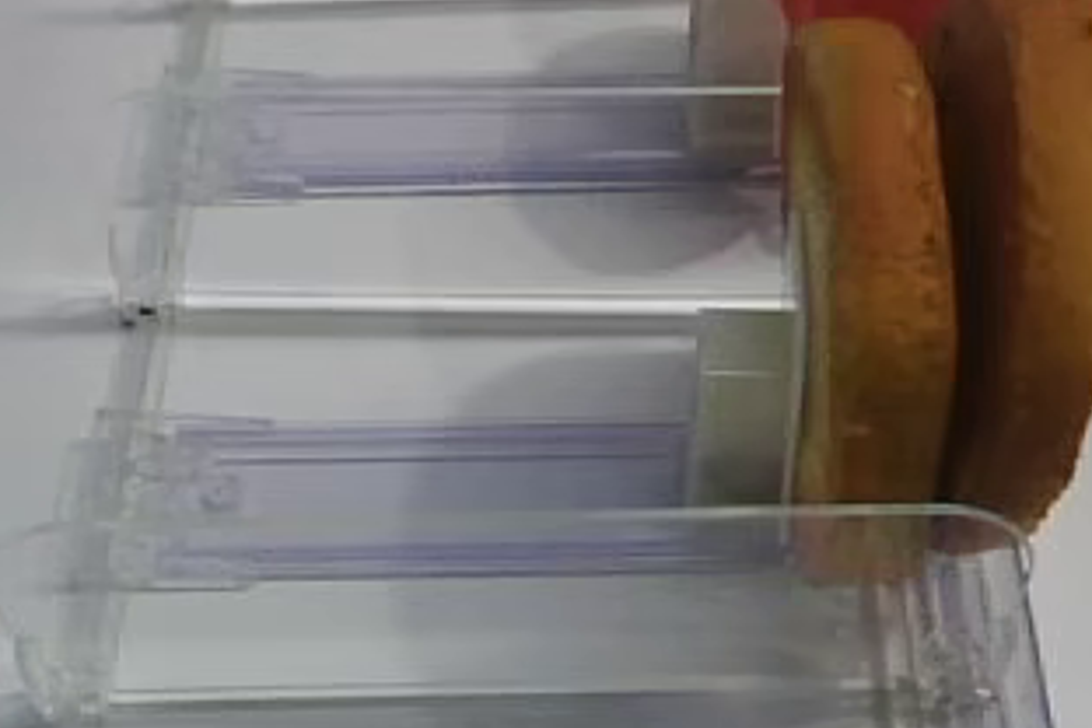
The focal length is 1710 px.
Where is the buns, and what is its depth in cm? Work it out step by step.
Location: (932, 264)
Opposite edges: (957, 2), (967, 503)
Apparent span = sqrt((967 - 957)**2 + (503 - 2)**2) = 501 px
True span ~ 8.4 cm
Depth = focal length * true span / apparent span = 1710 * 8.4 / 501 = 28.7 cm
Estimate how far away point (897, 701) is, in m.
0.325
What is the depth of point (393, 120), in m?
0.424
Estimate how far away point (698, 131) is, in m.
0.408
